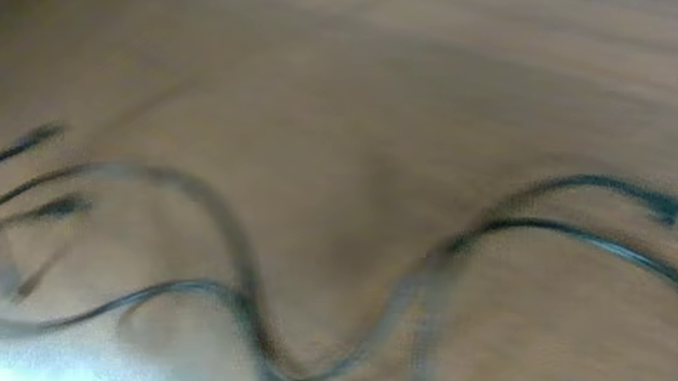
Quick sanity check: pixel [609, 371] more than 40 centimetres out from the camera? No.
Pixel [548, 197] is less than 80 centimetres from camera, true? Yes.
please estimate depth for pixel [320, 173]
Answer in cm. 43.9
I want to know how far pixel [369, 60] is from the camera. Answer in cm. 47.7
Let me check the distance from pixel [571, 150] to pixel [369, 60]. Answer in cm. 18.3
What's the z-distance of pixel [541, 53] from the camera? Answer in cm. 41.4
